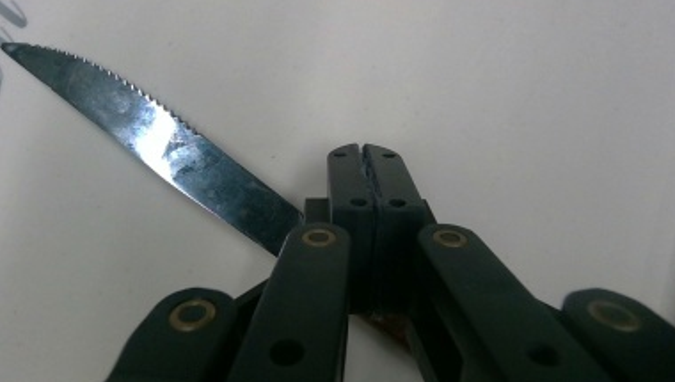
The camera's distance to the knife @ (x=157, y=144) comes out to 4.1 in.
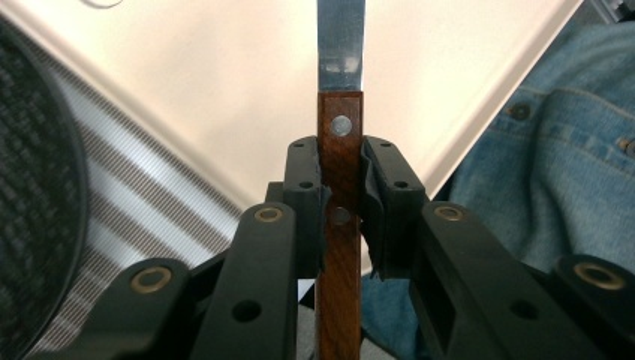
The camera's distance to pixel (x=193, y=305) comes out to 2.4 in.
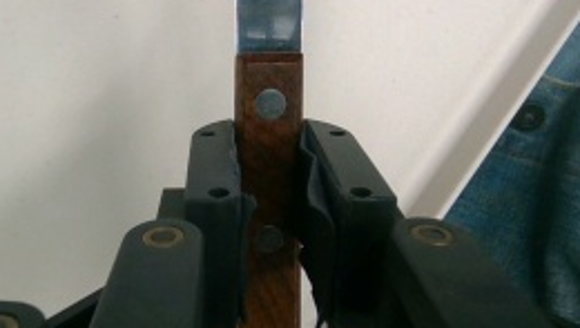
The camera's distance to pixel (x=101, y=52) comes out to 5.0 in.
